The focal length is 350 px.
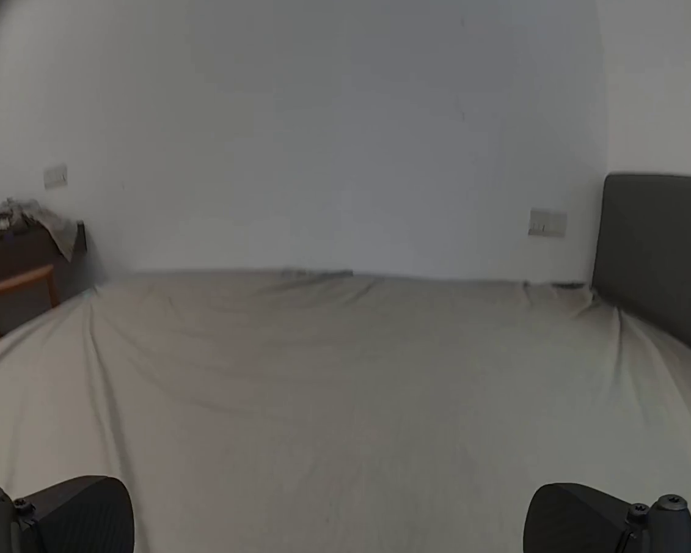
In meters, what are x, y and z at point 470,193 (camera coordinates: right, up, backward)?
(0.471, 0.319, -1.245)

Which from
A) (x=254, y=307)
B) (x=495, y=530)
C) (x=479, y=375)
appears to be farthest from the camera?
(x=254, y=307)

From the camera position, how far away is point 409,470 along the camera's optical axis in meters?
0.38

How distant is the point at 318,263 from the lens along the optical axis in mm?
1330

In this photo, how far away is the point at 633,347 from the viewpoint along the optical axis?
27.76 inches

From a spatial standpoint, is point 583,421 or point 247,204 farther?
point 247,204

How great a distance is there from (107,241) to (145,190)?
32.0cm

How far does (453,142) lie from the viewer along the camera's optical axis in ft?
3.94

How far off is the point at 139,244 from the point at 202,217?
335 mm

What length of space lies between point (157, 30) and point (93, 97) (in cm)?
42.1

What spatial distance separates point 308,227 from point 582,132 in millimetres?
1199

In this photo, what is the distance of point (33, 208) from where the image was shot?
1.14 meters

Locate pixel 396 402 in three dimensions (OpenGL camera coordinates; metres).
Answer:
(0.083, -0.200, -0.528)

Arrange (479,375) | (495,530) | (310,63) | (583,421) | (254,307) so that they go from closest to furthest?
(495,530) → (583,421) → (479,375) → (254,307) → (310,63)

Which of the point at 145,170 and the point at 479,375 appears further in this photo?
the point at 145,170

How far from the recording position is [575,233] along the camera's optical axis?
1254mm

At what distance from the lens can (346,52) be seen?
1.14 metres

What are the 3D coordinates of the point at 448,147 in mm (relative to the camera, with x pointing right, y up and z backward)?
(381, 482, -1208)

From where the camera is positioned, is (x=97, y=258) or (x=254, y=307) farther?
(x=97, y=258)

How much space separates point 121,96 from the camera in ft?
3.88

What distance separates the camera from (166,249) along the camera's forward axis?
4.391ft

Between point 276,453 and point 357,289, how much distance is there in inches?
29.84

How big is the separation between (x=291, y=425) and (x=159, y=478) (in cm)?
19.8
